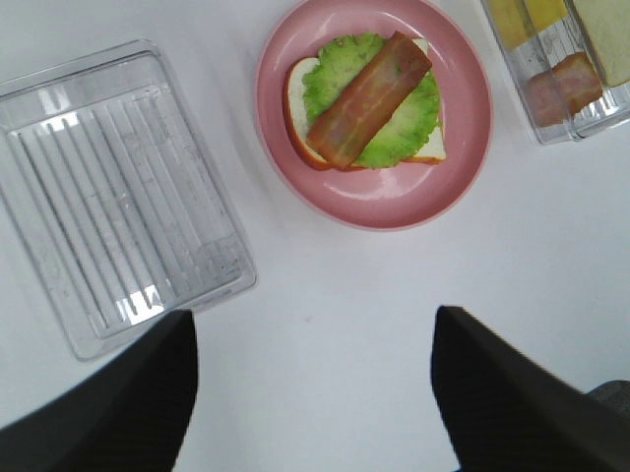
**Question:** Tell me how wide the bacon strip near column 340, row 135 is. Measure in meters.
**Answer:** 0.043

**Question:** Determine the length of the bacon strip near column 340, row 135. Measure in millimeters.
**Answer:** 122

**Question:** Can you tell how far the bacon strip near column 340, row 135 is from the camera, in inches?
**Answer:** 15.2

